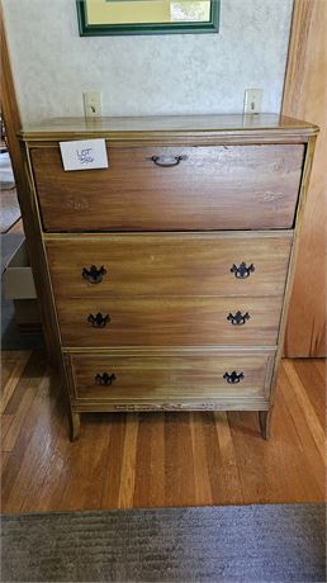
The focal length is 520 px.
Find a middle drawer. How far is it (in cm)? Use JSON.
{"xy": [170, 265], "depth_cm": 167.2}
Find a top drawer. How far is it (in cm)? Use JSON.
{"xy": [173, 189], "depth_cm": 157.5}
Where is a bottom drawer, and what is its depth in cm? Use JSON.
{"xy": [169, 382], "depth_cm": 190.5}
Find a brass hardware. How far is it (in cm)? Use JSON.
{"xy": [167, 160], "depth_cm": 153.6}
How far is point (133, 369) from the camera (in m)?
1.88
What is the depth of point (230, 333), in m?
1.80
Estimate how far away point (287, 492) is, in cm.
181.0
